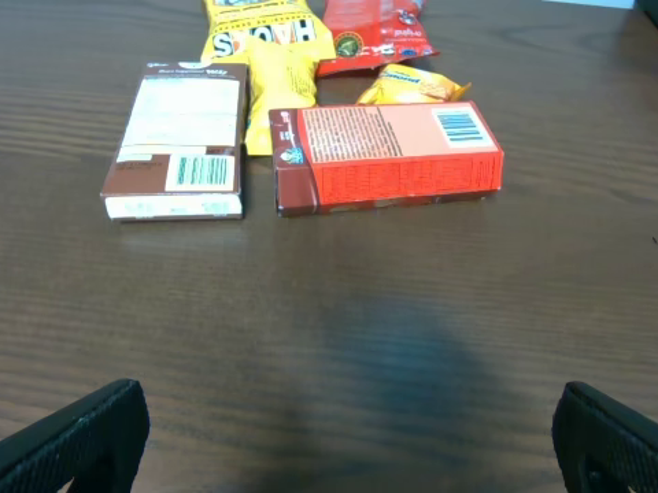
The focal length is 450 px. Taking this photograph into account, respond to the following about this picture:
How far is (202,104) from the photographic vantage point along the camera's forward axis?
306 millimetres

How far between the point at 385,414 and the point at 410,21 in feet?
1.12

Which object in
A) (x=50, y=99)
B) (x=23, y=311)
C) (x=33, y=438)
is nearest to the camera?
(x=33, y=438)

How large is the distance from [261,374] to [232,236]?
0.09m

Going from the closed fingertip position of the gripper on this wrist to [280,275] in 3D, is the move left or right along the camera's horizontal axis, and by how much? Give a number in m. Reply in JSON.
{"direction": "left", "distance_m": 0.030}

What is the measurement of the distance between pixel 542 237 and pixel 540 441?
13.1 cm

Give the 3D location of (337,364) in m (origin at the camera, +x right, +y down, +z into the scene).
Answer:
(0.005, 0.059, 0.223)

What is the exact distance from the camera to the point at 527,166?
326mm

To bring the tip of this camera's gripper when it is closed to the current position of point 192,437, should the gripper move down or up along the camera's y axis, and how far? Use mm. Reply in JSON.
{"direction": "down", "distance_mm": 51}

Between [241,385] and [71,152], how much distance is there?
0.21 m

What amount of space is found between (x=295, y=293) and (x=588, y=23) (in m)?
0.48

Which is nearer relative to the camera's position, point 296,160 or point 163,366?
point 163,366

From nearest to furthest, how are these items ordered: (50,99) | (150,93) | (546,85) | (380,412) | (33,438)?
(33,438) → (380,412) → (150,93) → (50,99) → (546,85)

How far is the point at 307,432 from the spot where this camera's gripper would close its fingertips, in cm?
11.9

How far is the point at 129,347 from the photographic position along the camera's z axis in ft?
0.74

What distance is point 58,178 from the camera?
0.971ft

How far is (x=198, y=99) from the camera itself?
1.017ft

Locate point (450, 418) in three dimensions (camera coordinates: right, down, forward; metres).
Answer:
(0.058, 0.082, 0.208)

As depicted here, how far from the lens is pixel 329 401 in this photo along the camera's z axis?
0.21 meters

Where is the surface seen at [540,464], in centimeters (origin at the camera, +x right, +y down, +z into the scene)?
(9.6, 9.9, 19.6)

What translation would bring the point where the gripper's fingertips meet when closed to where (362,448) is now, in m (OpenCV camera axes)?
(0.012, 0.057, 0.103)

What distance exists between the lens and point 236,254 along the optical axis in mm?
263

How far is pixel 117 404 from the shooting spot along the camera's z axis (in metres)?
0.09

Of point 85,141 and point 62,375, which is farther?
point 85,141

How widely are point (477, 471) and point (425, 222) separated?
0.485 feet

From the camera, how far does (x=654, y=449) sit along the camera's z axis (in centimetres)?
6.4
